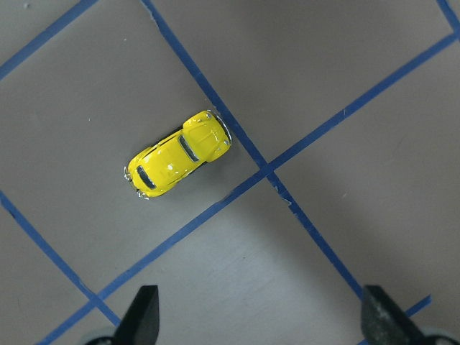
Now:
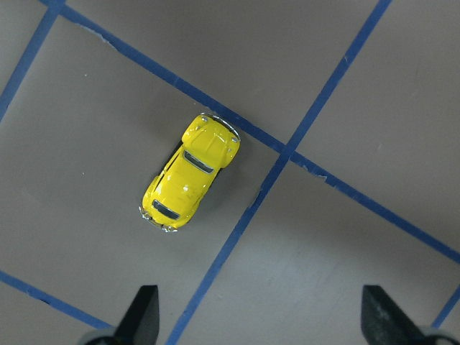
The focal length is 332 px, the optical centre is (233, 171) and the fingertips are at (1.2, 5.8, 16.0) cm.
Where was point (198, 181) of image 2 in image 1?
[182, 164]
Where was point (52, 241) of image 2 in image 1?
[39, 166]
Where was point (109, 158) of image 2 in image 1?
[116, 116]
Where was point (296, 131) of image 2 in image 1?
[280, 156]
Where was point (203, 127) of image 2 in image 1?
[204, 122]
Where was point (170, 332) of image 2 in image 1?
[109, 283]
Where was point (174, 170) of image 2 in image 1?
[166, 148]
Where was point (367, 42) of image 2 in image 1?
[367, 104]
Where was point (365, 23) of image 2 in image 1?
[371, 89]
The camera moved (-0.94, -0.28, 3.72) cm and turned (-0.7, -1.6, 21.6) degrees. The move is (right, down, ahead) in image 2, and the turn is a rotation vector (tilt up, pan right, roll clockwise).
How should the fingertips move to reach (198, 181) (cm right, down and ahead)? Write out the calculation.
Match in image 1: (182, 164)
Lens distortion: small
With the camera's turn undone = (182, 164) rotated by (0.7, 1.6, -21.6) degrees = (191, 178)
Parallax in x = 191 - 198 = -7 px, too small to triangulate
Estimated depth ≈ 27.7 cm
Right of the camera = (x - centre x) × depth / focal length = (198 - 233) × 27.7 / 332 = -2.9 cm
Down from the camera = (y - centre y) × depth / focal length = (181 - 171) × 27.7 / 332 = 0.8 cm
From the fingertips = (right, down, depth) - fingertips = (-2.9, 0.8, 27.7) - (1.2, 5.8, 16.0) = (-4.1, -5.0, 11.7) cm
Between the fingers? no
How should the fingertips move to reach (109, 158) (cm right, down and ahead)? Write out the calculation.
Match in image 1: (116, 116)
Lens distortion: small
With the camera's turn undone = (116, 116) rotated by (0.7, 1.6, -21.6) degrees = (113, 157)
Parallax in x = 113 - 109 = 4 px, too small to triangulate
Estimated depth ≈ 29.4 cm
Right of the camera = (x - centre x) × depth / focal length = (109 - 233) × 29.4 / 332 = -11.0 cm
Down from the camera = (y - centre y) × depth / focal length = (158 - 171) × 29.4 / 332 = -1.2 cm
From the fingertips = (right, down, depth) - fingertips = (-11.0, -1.2, 29.4) - (1.2, 5.8, 16.0) = (-12.2, -7.0, 13.4) cm
Between the fingers? no
